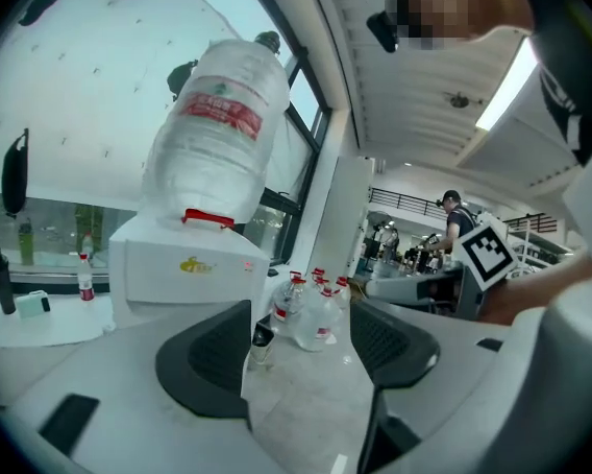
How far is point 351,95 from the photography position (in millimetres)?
1491

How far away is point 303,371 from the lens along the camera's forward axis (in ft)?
2.872

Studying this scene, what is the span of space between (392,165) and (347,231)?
711.8cm

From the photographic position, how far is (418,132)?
178.4 cm

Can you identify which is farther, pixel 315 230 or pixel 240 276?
pixel 315 230

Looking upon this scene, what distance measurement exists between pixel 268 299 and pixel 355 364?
2.857ft

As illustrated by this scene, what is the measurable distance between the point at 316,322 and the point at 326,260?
78.2 centimetres

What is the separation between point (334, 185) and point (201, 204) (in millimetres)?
1684

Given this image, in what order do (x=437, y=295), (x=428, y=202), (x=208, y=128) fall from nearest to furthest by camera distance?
1. (x=437, y=295)
2. (x=208, y=128)
3. (x=428, y=202)

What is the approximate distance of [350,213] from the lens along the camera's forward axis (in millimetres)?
1646

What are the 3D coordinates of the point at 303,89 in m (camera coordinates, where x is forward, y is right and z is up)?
(1.323, 0.075, 1.626)

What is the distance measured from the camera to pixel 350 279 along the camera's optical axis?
8.588 ft

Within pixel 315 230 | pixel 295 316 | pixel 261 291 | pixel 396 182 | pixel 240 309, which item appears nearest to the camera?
pixel 240 309

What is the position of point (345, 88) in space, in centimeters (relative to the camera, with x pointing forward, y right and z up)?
(136.3, 58.0, 175.9)

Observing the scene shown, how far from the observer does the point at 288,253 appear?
1923mm

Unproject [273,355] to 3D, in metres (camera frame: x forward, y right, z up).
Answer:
(0.955, -0.158, -0.823)

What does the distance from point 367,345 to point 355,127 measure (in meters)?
2.890

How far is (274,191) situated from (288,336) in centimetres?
122.2

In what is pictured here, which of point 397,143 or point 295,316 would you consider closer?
point 295,316

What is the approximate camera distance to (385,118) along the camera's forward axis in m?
1.852

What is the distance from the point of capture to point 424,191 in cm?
595.4

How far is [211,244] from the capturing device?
26.5cm

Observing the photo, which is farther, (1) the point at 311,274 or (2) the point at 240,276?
(1) the point at 311,274
